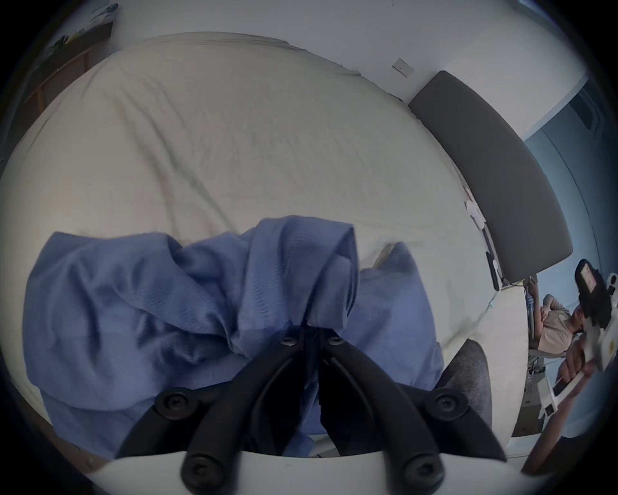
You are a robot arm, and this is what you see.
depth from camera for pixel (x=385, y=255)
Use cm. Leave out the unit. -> 20
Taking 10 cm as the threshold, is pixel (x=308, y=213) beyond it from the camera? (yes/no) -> yes
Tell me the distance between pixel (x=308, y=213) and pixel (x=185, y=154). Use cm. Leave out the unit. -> 14
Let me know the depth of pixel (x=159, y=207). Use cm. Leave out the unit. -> 11
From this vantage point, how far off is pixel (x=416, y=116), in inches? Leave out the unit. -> 40
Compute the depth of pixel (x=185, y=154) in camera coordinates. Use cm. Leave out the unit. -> 14
